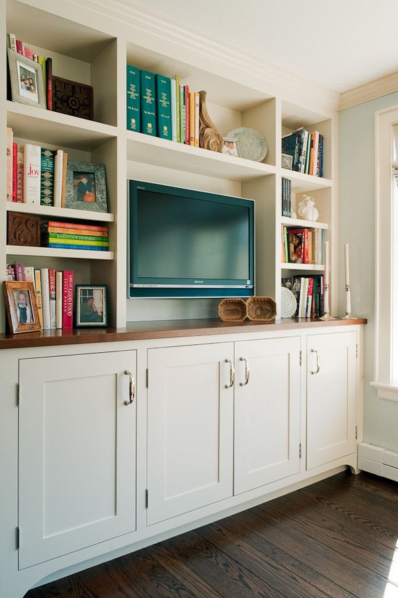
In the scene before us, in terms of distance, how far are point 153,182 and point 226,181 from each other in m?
0.58

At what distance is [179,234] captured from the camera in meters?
2.45

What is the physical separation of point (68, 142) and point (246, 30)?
108 cm

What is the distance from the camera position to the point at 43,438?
164 centimetres

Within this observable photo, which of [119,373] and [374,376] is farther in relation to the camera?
[374,376]

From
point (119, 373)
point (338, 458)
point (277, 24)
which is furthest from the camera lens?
point (338, 458)

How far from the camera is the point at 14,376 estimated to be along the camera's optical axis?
61.8 inches

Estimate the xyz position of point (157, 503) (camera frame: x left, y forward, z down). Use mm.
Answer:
(180, 1963, 887)

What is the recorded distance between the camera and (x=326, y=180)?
308 centimetres

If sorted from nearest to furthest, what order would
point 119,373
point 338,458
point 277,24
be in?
point 119,373 < point 277,24 < point 338,458

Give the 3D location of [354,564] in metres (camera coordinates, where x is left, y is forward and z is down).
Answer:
(-0.65, 1.92, 1.12)

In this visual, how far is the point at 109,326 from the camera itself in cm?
212

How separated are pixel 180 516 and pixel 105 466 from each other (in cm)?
49

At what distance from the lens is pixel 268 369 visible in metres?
2.38

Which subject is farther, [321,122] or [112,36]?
[321,122]

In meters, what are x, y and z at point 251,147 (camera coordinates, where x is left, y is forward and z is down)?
(-0.33, 2.76, -0.94)

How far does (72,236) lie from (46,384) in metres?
0.70

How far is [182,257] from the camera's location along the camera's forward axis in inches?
97.1

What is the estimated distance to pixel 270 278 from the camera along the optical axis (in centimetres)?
283

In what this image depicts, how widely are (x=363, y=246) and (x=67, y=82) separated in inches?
80.3

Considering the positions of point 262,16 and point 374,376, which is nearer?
point 262,16

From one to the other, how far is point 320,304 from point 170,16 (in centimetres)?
194

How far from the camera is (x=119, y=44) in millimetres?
2066
